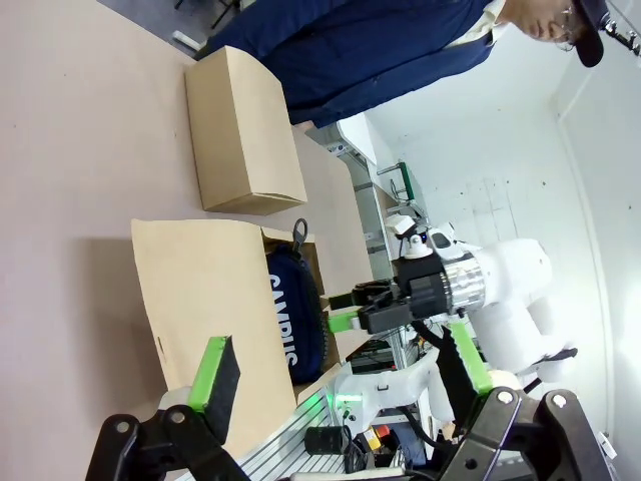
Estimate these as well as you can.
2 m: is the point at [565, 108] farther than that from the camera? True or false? true
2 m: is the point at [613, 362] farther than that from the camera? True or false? true
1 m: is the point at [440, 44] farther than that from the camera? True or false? false
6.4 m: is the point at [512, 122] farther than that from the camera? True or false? false
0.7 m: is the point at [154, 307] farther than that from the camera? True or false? false
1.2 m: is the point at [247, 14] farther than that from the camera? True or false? false
